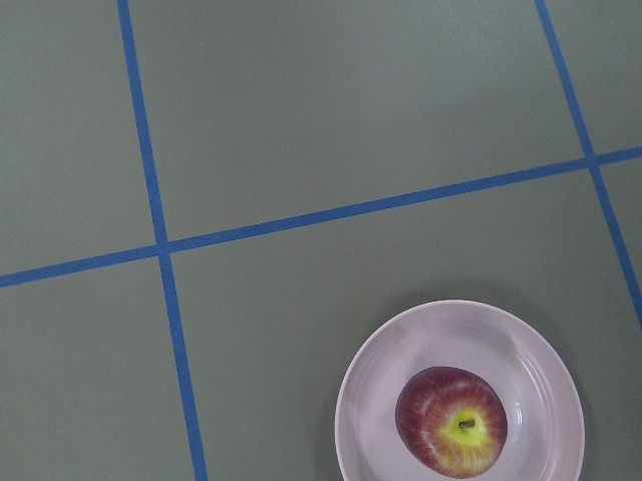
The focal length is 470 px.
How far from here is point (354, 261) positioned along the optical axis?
1.342 ft

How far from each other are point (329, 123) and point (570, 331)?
282 millimetres

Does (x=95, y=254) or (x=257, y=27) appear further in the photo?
(x=257, y=27)

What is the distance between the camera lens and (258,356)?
1.286ft

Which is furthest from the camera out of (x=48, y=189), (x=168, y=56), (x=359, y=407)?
(x=168, y=56)

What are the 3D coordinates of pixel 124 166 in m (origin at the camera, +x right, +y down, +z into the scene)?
(-0.174, -0.067, 0.414)

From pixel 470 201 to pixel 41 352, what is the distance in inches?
15.39

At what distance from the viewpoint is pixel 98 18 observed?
0.437 m

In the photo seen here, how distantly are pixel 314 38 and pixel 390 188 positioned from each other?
0.163 m

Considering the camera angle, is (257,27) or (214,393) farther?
(257,27)

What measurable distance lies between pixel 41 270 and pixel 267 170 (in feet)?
0.691

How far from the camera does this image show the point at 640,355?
1.329 ft

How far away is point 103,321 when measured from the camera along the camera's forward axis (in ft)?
1.283

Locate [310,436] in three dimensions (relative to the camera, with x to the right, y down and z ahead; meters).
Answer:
(-0.009, 0.160, 0.383)

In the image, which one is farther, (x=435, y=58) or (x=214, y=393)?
(x=435, y=58)

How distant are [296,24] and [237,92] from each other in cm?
8.9

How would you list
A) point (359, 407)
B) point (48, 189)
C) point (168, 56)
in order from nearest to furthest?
point (359, 407)
point (48, 189)
point (168, 56)

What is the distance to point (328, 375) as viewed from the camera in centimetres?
39.2

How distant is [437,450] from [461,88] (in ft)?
1.042

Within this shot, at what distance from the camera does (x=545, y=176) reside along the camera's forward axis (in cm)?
43.0

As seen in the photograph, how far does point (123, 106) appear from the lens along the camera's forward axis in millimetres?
424

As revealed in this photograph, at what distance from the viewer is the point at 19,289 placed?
39.2 cm

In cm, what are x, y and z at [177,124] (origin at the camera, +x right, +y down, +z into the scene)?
(-13.1, -10.7, 42.3)
